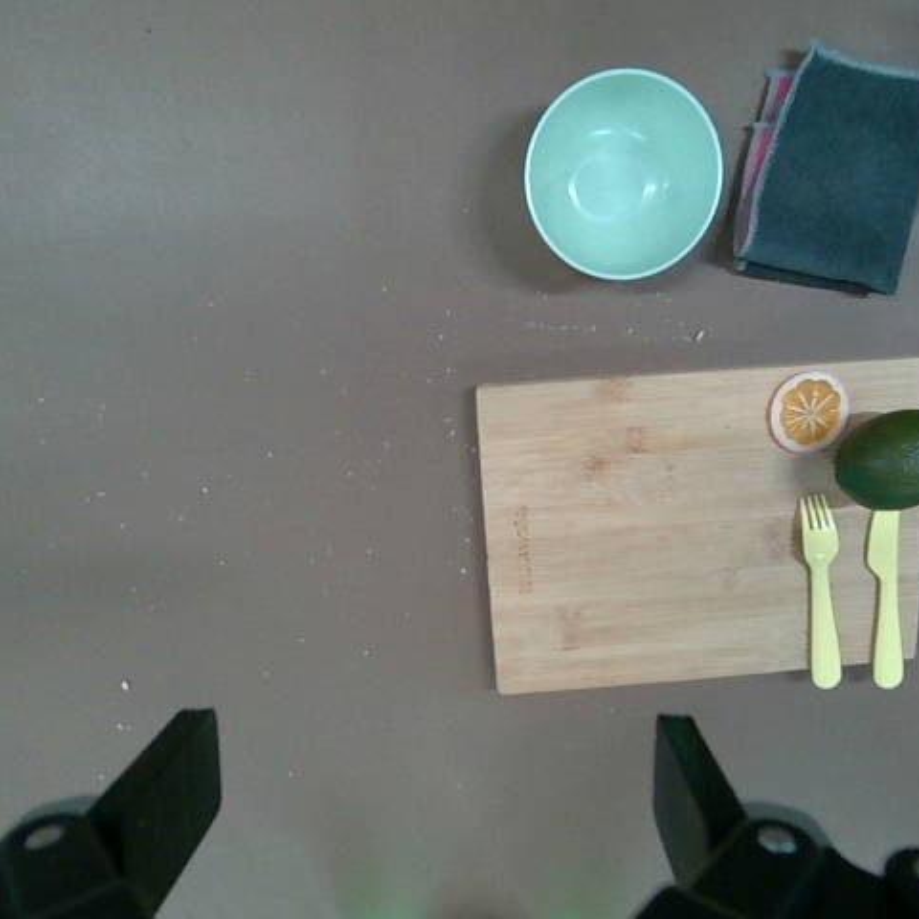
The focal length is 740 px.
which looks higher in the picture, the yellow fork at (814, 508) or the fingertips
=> the yellow fork at (814, 508)
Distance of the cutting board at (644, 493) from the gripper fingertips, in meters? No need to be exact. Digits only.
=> 0.39
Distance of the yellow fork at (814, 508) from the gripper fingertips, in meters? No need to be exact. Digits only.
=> 0.44
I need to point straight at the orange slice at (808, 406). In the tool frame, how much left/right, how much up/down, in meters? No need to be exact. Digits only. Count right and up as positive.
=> [0.23, 0.06]
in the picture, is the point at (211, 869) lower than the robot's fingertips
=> yes
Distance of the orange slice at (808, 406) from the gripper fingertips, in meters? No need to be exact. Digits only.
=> 0.43
